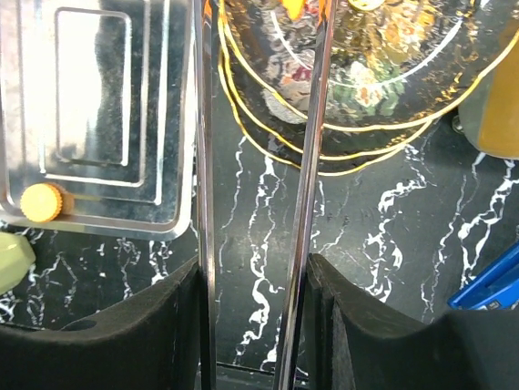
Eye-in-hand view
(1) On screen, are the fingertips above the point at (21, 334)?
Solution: yes
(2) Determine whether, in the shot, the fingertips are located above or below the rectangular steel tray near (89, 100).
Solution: below
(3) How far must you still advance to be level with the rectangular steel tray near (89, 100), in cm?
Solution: 30.5
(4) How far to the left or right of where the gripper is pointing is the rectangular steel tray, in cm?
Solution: left: 21.2
